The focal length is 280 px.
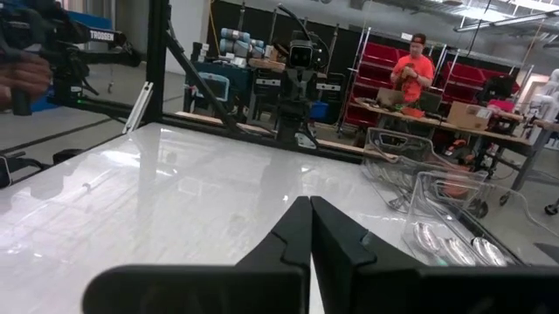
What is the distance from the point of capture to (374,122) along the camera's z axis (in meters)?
3.466

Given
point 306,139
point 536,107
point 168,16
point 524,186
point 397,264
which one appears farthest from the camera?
point 524,186

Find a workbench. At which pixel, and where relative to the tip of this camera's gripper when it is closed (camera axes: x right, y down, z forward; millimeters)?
(430, 120), offset (1471, -395, 2685)

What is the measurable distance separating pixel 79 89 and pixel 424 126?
2.955 metres

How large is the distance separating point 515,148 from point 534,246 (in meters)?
1.192

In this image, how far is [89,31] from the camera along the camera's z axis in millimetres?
719

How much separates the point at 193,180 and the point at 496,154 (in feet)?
12.942

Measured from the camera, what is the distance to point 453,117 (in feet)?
9.334

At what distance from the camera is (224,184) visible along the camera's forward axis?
49.6 cm

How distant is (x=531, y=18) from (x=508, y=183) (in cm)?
236.0

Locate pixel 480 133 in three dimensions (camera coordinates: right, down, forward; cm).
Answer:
(204.2, -25.3, 286.3)

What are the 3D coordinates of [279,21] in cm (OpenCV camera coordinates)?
(-2.7, -171.0, 350.1)

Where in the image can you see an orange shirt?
[423, 65]

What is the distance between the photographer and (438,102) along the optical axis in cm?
303.0

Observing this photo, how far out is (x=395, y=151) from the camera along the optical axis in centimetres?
69.4

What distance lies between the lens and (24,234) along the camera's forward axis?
11.78 inches

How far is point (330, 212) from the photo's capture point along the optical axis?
0.291ft

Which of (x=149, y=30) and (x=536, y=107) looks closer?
(x=149, y=30)

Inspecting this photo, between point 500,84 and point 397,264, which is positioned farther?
point 500,84
